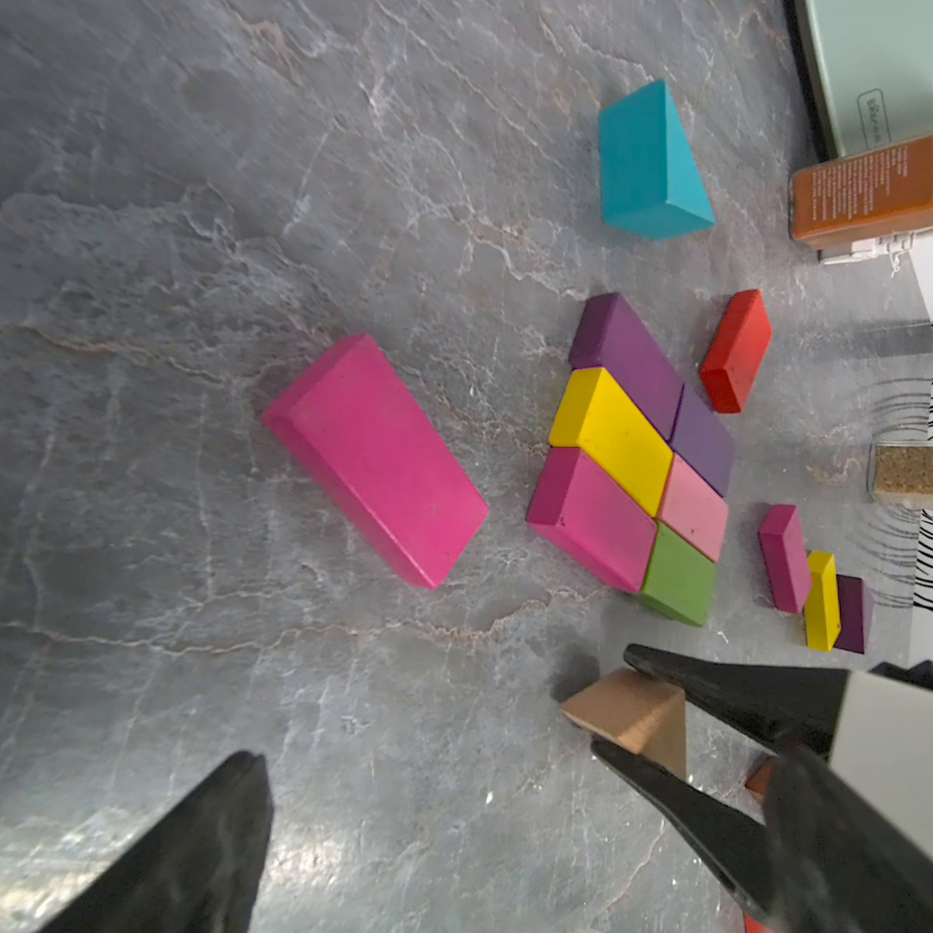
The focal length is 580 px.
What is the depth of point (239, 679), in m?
0.133
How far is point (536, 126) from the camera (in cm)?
20.3
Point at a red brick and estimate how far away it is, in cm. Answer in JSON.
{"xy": [737, 350], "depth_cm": 29.5}
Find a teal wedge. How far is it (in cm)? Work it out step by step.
Location: (652, 165)
Opposite edges: (600, 183), (691, 151)
Size in the image = sqrt((691 - 600)^2 + (183 - 151)^2) = 96 px
Actual size: about 3.5 cm
Distance = focal length * actual size / size in the image = 580 * 3.5 / 96 = 21.1 cm
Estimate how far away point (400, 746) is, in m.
0.166
